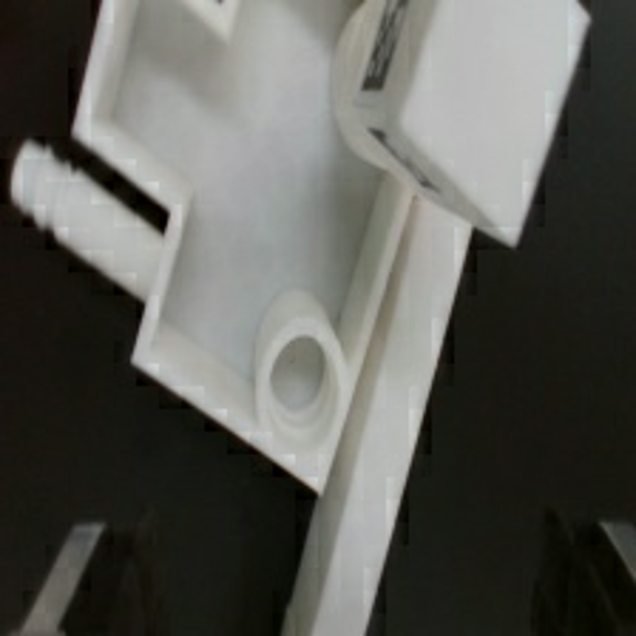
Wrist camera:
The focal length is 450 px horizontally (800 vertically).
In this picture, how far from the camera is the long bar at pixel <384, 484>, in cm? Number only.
17.0
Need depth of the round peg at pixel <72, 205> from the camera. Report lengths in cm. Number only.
14.9
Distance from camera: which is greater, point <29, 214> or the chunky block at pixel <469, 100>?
point <29, 214>
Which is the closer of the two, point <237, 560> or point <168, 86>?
point <168, 86>
